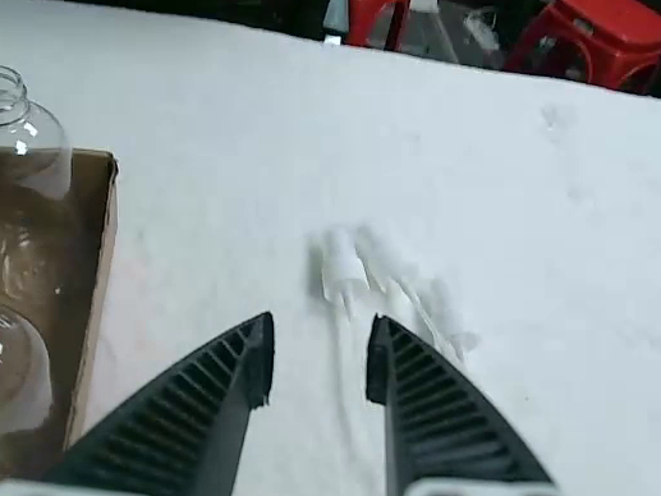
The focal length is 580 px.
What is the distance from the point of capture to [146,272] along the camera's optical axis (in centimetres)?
32.5

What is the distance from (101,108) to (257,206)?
0.451 ft

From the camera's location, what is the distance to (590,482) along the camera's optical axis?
0.315 metres

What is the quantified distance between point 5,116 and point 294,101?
0.263 m

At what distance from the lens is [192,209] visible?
362mm

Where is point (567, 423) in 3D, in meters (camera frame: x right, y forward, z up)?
(0.129, 0.333, -0.096)

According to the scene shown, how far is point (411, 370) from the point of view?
0.375 feet

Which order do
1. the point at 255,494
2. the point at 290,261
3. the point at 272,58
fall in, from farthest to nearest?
the point at 272,58, the point at 290,261, the point at 255,494

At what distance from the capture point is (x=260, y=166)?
0.399 meters

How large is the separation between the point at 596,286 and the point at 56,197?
33.9 cm

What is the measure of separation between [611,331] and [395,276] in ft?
0.469

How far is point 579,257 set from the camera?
41.8 cm

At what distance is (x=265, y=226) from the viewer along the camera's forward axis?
1.201ft

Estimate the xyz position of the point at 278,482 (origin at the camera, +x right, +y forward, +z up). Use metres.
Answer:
(-0.025, 0.274, -0.109)

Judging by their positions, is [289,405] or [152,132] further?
[152,132]

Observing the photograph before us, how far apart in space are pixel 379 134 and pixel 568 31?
1129 millimetres

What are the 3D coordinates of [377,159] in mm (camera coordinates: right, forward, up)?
(35, 433, 66)

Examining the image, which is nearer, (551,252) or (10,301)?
(10,301)

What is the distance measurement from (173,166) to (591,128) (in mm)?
362

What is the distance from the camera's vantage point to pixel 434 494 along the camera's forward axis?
80mm

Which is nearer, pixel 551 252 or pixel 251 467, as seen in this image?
pixel 251 467

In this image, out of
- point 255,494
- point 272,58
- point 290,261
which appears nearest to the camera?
point 255,494

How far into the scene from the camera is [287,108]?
44.6 cm
